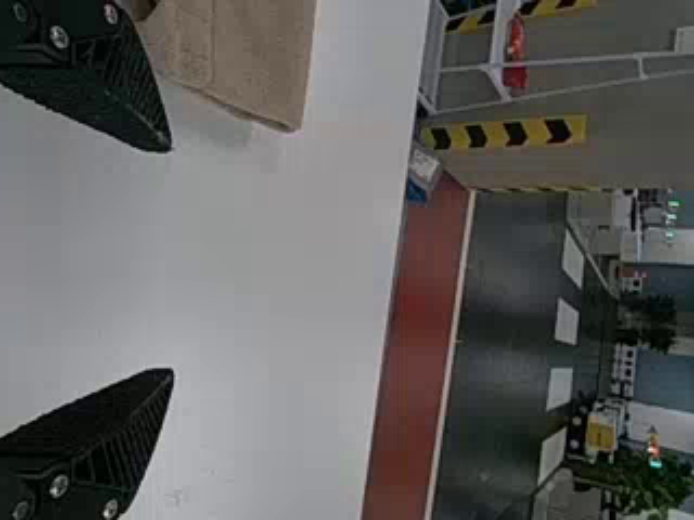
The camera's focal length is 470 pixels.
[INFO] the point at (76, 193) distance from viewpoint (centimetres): 30
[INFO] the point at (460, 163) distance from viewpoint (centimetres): 265
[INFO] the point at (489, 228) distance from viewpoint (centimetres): 358
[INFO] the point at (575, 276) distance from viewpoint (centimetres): 718
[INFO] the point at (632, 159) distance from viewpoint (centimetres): 223
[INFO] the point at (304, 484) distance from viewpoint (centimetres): 53
